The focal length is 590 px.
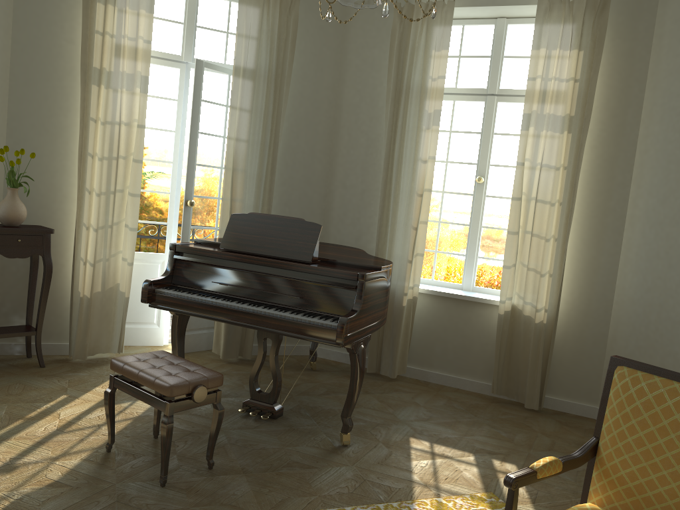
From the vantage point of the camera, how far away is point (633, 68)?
15.5 feet

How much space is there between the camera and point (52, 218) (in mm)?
4964

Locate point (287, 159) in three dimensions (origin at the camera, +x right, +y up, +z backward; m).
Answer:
(-0.51, 0.92, -5.64)

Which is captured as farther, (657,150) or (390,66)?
(390,66)

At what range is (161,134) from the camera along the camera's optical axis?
18.0 feet

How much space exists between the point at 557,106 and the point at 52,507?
4412mm

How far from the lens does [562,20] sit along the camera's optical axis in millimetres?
4767

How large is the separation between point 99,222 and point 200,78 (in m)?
1.55

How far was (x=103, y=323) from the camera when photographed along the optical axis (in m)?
5.10

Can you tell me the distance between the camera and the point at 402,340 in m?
5.37

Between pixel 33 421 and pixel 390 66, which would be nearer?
pixel 33 421

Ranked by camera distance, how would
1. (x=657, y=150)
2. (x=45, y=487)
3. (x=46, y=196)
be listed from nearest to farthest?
(x=45, y=487), (x=657, y=150), (x=46, y=196)

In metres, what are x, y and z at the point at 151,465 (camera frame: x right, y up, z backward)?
(-1.06, -1.18, -3.31)

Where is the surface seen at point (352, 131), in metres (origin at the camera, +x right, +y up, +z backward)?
(0.12, 1.19, -5.70)

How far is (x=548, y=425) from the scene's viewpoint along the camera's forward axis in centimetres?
464

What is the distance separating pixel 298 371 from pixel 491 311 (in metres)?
1.82

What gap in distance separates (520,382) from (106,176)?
3.90 m

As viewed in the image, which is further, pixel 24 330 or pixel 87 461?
pixel 24 330

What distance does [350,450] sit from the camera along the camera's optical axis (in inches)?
149

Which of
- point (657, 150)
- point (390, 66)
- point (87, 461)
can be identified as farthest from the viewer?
point (390, 66)

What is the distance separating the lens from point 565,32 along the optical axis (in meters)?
4.74

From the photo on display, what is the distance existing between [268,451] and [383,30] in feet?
12.8

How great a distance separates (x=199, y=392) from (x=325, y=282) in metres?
1.04
